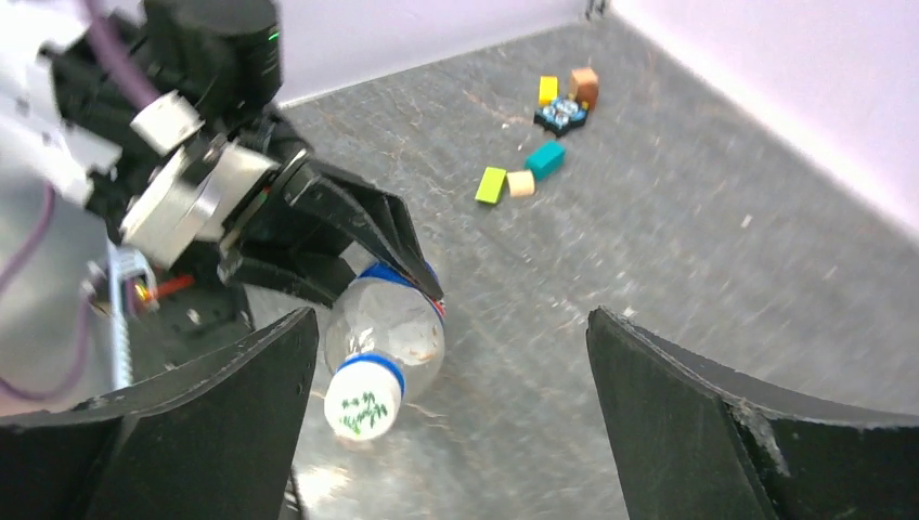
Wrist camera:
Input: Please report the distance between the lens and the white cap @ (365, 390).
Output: The white cap @ (365, 390) is at a depth of 7.4 inches.
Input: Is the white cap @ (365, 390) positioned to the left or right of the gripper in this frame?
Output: To line up with the white cap @ (365, 390), the gripper must shift left.
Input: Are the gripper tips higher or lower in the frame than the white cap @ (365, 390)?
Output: In the frame, the gripper tips appear higher than the white cap @ (365, 390).
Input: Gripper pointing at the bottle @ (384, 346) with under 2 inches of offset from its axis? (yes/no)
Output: No.
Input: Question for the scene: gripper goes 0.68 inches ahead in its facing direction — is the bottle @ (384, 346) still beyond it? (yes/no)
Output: Yes.
